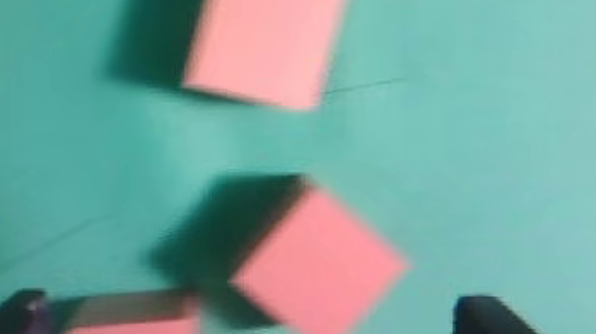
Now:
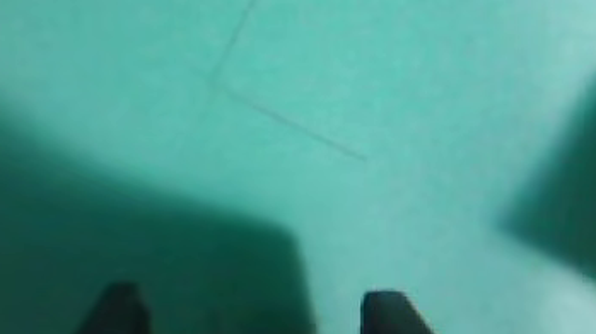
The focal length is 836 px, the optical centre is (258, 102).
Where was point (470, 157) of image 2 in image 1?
[98, 23]
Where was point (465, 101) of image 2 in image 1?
out of view
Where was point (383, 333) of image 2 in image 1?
on the gripper
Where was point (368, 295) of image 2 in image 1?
on the gripper
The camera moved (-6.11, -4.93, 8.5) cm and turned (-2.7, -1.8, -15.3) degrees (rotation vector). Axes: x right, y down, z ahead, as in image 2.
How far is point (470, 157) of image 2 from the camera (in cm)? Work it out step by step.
In image 1: (98, 23)
Lens distortion: small
Corrected for the turn = (98, 23) rotated by (2.7, 1.8, 15.3) degrees = (156, -52)
Disparity in x = 156 - 470 = -314 px
Pixels from centre = 156 - 258 = -102 px
Depth = (focal length × move right - pixels from centre × move ahead) / disparity = (836 × (-6.11) - (-102) × 8.5) / (-314) = (-5107.96 - (-867)) / (-314) = -4240.96 / (-314) = 13.5 cm
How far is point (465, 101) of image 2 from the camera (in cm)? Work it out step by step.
In image 1: out of view, so can't triangulate
Depth ≈ 13.4 cm
